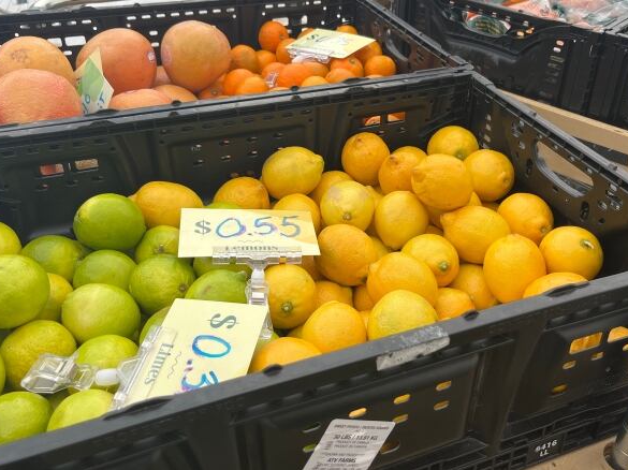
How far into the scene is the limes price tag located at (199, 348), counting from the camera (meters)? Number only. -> 0.616
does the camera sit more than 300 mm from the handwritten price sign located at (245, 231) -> Yes
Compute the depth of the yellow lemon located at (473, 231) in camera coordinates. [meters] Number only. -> 0.778
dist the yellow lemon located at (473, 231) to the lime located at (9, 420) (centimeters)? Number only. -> 41.2
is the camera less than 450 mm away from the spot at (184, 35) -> No
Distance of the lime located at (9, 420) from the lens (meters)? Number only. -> 0.588
